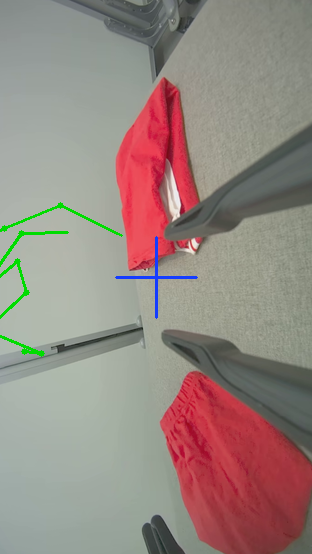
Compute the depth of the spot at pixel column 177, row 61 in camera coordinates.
Around 27.2 cm

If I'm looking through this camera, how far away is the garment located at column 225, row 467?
Around 20.0 cm

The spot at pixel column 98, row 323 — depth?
Around 67.5 cm

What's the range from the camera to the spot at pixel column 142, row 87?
Around 79.7 cm

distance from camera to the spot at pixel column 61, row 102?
Around 65.4 cm

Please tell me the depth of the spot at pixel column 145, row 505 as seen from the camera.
Around 70.4 cm

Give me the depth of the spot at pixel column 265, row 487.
Around 18.0 cm

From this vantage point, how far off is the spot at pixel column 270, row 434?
Around 18.6 cm

